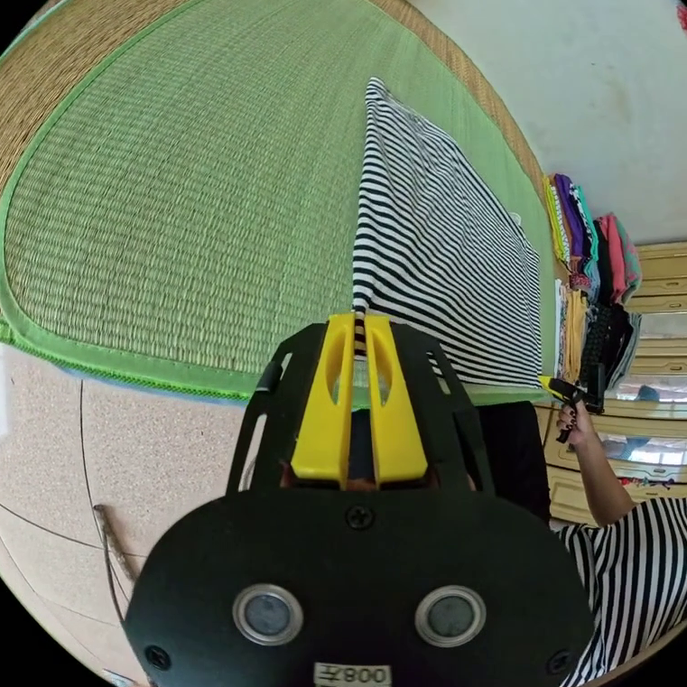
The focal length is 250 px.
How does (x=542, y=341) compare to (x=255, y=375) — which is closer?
(x=255, y=375)

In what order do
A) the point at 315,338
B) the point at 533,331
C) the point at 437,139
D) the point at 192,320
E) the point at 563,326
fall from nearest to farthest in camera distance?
the point at 315,338 → the point at 192,320 → the point at 437,139 → the point at 533,331 → the point at 563,326

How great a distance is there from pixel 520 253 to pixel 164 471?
3.446ft

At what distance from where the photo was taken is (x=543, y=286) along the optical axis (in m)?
0.568

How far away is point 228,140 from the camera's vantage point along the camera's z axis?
143 mm

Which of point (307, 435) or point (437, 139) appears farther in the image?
point (437, 139)

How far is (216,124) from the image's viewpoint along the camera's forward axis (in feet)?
0.441

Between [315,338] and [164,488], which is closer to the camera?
[315,338]

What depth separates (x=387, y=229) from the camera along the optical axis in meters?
0.217

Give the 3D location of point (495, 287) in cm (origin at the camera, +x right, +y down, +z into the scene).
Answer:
(24.3, -8.8, 35.7)

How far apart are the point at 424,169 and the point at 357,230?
0.147 m

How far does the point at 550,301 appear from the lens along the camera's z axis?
623 millimetres

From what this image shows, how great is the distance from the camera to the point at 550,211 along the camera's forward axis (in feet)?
2.279

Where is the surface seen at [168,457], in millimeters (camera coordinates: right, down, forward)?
(-489, 320, 579)

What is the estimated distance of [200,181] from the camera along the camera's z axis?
138 mm

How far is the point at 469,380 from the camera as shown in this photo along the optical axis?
314 millimetres

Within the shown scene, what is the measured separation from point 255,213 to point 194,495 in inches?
31.62

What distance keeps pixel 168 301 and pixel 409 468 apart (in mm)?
159

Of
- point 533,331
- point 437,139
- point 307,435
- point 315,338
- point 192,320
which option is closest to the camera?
point 307,435

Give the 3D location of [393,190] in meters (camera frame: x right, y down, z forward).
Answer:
(0.048, -0.151, 0.220)

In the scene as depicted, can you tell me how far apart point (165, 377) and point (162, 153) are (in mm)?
152

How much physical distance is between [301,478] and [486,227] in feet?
1.416

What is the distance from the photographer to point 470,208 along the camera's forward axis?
31.7 centimetres
